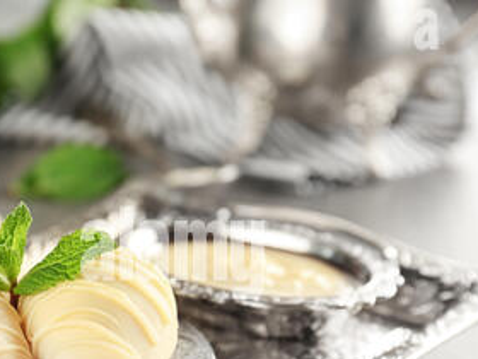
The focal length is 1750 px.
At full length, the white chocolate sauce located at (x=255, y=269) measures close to 6.1 cm.
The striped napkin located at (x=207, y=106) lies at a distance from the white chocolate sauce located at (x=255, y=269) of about 25.1 cm.
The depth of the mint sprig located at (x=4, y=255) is 46.6 cm.
